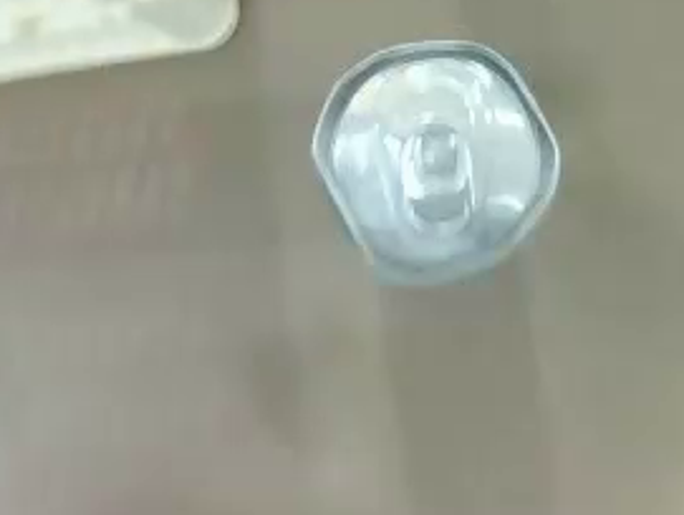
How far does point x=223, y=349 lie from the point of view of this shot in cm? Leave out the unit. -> 33.9
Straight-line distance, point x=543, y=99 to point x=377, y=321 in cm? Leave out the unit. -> 10.1
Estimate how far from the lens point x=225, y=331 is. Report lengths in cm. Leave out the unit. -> 33.8
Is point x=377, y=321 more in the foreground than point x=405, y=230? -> No.
